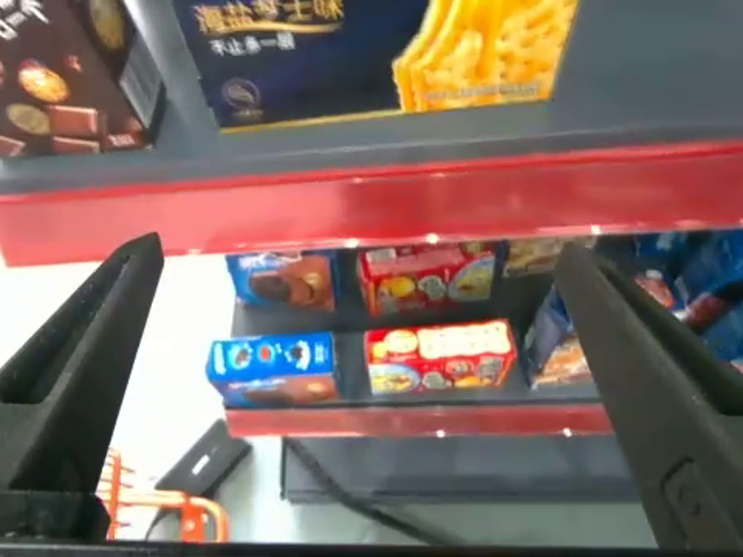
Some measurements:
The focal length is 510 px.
point-to-point distance the brown cookie box near (37, 68)–the dark blue cracker box near (273, 370): 35.8 centimetres
the brown cookie box near (37, 68) or the dark blue cracker box near (273, 370) nearer camera: the brown cookie box
the dark blue cracker box near (273, 370) size along longest axis: 13.0 centimetres
